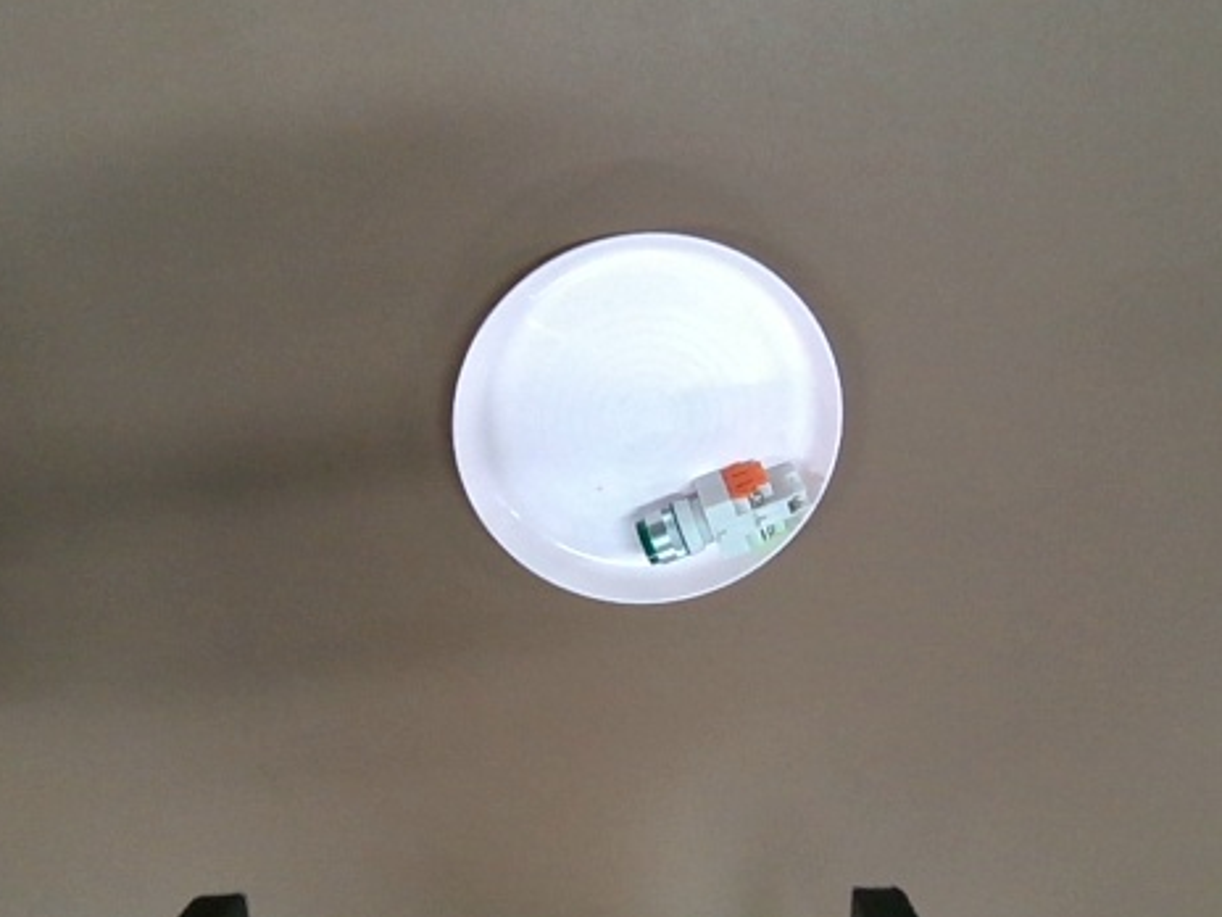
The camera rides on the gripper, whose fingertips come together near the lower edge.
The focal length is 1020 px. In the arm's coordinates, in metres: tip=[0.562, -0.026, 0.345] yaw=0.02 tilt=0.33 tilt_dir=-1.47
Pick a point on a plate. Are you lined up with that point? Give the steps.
Plate: at (651, 362)
Going straight down, the gripper lands at: (566, 351)
Error right in the image ≈ 0.040 m
Error up in the image ≈ -0.007 m
Image right, in the arm's axes = (cos(yaw), sin(yaw)) = (cos(0.02), sin(0.02)) = (1.000, 0.020)
Image up, in the arm's axes = (-sin(yaw), cos(yaw)) = (-0.020, 1.000)
Move = error right × image right + error up × image up = 0.040 × (1.000, 0.020) + (-0.007) × (-0.020, 1.000) = (0.040, -0.006) m
Target = tip + move = (0.562, -0.026) + (0.040, -0.006) = (0.602, -0.032) m
Length of the move = √(0.040² + (-0.006)²) = 0.040 m
Lined up (within 0.02 m)? 0.040 ≥ 0.02, so no
